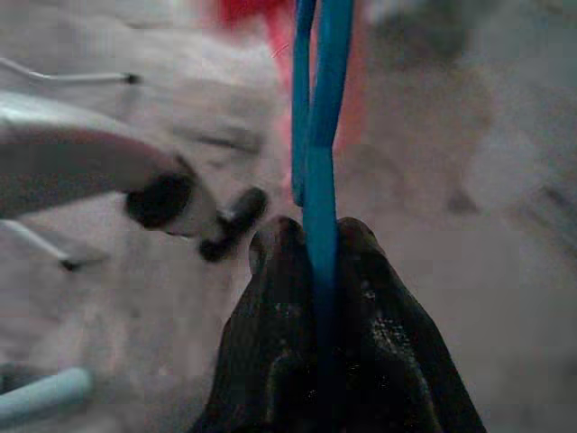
<question>Depth to the spot at pixel (524, 25), please. In cm, please.</question>
<answer>81.0</answer>
<question>Depth to the spot at pixel (324, 327), please. In cm, please.</question>
<answer>7.0</answer>
<question>Depth to the spot at pixel (354, 253), please. In cm, please.</question>
<answer>7.2</answer>
<question>Depth to the spot at pixel (349, 256), please. In cm, please.</question>
<answer>7.2</answer>
